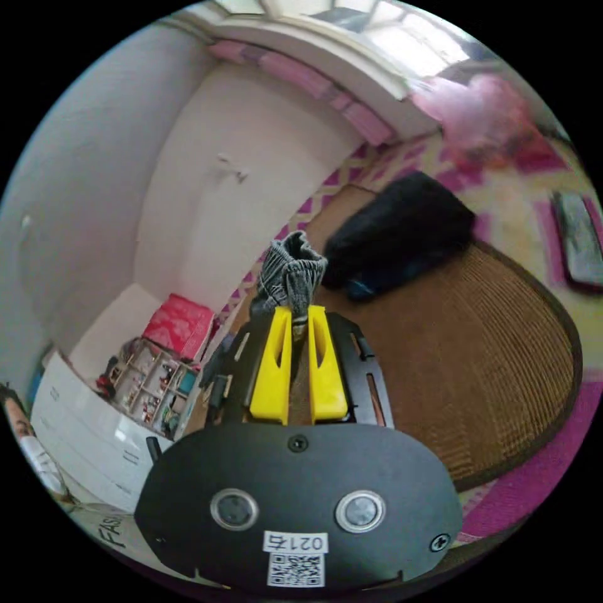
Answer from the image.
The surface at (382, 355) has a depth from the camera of 0.46 m.
